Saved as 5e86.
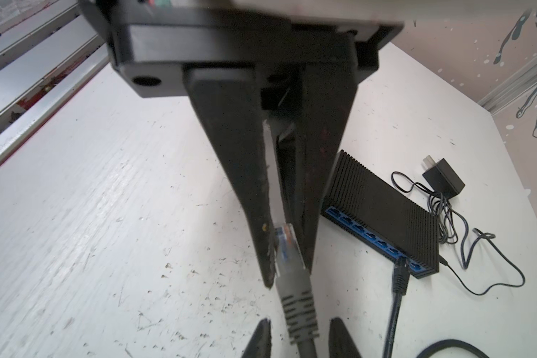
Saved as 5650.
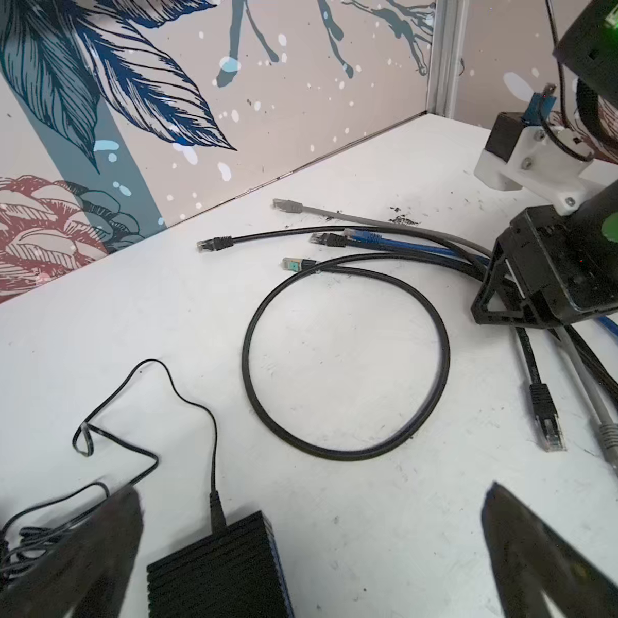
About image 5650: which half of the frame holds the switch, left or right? left
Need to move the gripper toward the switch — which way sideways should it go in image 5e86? right
